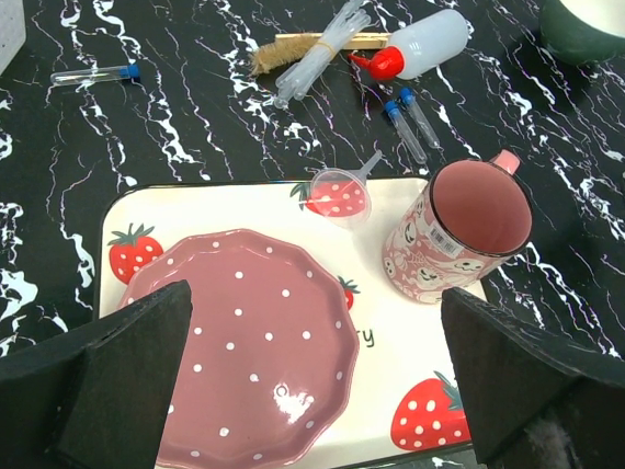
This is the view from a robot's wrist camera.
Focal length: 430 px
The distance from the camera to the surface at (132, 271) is 0.371 metres.
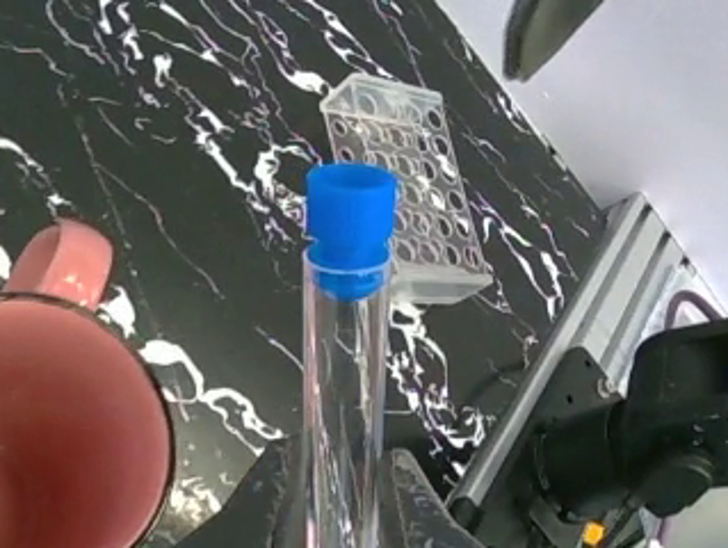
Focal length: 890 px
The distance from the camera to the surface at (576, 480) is 0.519 metres.
